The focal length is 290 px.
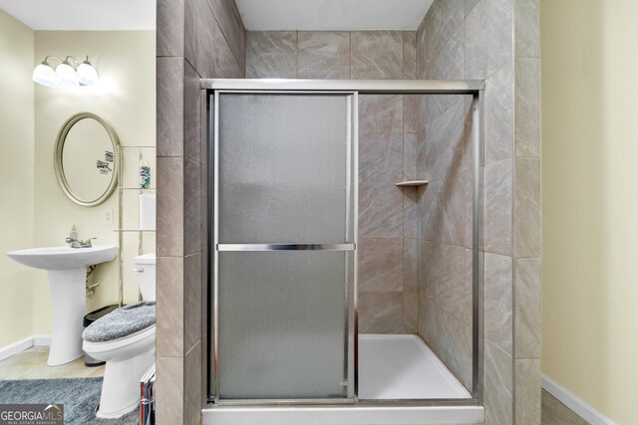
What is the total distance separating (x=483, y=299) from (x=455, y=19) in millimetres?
1586

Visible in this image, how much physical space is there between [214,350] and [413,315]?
1.65 meters

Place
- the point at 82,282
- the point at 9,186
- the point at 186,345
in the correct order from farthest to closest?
the point at 82,282 → the point at 9,186 → the point at 186,345

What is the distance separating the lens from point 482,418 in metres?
1.42

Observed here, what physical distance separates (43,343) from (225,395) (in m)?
1.58

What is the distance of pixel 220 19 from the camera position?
1690mm

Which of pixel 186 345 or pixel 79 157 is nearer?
pixel 186 345

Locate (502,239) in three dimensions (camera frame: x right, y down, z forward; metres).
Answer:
(0.82, 0.12, 1.30)

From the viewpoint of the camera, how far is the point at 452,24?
175 cm

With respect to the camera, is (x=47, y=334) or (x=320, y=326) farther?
(x=47, y=334)

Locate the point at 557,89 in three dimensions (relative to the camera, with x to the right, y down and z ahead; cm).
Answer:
(131, -68, 160)

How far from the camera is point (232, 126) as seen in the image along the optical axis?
1410 mm

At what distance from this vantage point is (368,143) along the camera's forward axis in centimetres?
242

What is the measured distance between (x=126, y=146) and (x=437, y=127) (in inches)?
89.5

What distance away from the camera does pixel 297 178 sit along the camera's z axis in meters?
1.42

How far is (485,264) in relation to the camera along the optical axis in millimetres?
1399

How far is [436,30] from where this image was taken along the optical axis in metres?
1.98

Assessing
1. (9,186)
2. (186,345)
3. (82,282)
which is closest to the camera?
(186,345)

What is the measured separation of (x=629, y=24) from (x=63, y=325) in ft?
11.7

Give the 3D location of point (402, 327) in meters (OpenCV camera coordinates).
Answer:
(0.70, 0.97, 2.44)

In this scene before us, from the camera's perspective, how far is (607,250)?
1.36 meters

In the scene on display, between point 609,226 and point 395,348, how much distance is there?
1.53 metres

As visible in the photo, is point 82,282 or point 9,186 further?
point 82,282
